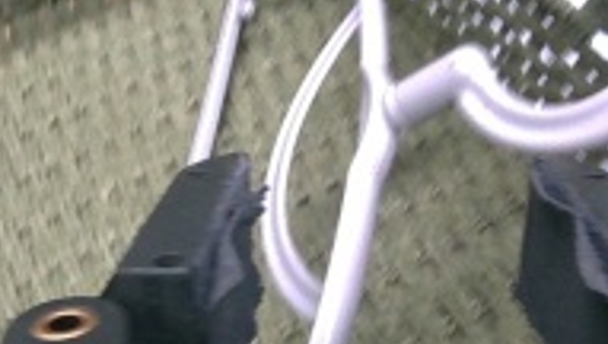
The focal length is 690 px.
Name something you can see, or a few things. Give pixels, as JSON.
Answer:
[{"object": "white hanger", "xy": [370, 157]}]

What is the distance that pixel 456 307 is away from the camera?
0.24 m

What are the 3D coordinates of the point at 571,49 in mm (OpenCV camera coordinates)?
(82, -37, 211)

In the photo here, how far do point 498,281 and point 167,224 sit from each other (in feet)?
0.57

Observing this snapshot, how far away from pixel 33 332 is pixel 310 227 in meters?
0.19

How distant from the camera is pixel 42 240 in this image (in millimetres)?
278

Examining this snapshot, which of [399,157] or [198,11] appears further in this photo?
[198,11]

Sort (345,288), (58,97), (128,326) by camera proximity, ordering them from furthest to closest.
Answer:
(58,97)
(345,288)
(128,326)

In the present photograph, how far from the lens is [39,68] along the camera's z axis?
1.130 feet

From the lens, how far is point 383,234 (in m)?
0.26

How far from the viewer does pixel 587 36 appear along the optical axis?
201mm

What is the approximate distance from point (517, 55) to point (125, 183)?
0.532 ft

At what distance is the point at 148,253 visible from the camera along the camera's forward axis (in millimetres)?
85

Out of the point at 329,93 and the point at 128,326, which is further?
the point at 329,93

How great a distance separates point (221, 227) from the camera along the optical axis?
9.3 cm

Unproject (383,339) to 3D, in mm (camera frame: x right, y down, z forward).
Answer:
(28, 58, 233)

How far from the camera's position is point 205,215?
94 mm

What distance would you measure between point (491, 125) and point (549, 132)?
1.6cm
